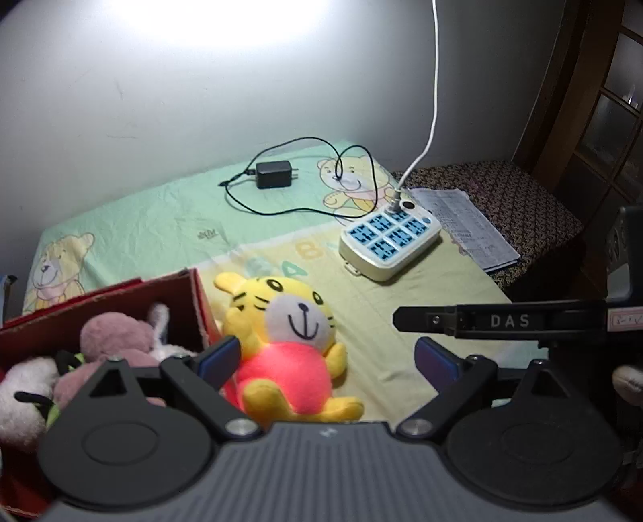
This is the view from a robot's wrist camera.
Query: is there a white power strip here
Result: yep
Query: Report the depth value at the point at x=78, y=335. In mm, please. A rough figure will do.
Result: 210 millimeters
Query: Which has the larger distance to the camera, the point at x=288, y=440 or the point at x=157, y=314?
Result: the point at x=157, y=314
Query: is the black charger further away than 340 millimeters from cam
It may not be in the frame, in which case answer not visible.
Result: yep
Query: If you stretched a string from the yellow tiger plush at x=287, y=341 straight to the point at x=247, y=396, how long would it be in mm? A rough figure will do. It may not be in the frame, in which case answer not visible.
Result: 75 millimeters
